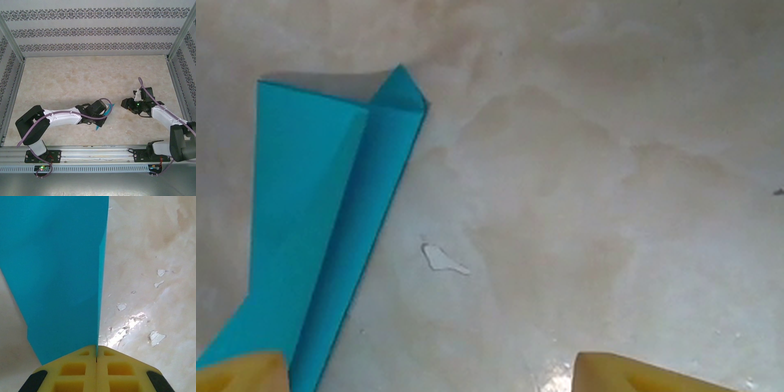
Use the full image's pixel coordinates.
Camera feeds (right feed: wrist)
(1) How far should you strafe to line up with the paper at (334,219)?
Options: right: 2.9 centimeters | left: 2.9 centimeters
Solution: left: 2.9 centimeters
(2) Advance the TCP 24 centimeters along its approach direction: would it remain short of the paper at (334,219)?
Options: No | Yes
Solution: No
